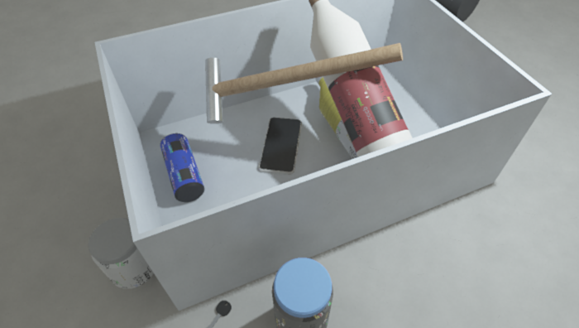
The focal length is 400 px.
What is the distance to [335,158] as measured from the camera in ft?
2.582

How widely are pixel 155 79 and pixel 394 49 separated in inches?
17.66

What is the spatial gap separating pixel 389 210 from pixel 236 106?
1.363ft

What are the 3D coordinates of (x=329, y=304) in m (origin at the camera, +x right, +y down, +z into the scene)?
(0.049, 0.172, 0.494)

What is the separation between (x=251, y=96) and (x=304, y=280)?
0.500m

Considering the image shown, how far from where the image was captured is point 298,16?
0.780m

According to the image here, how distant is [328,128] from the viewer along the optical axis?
2.747 ft

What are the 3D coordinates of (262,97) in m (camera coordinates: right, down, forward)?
(-0.060, -0.150, 0.900)

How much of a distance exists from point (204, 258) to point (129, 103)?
0.398 m

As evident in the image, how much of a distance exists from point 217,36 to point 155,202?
32.4 cm

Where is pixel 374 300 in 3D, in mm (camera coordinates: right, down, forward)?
(130, 208, 616)

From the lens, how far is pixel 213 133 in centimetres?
83.2

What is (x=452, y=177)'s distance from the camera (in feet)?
2.155

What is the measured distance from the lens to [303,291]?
19.07 inches

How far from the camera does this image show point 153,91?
0.776 meters

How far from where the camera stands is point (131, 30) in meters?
1.075

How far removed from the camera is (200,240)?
490 millimetres
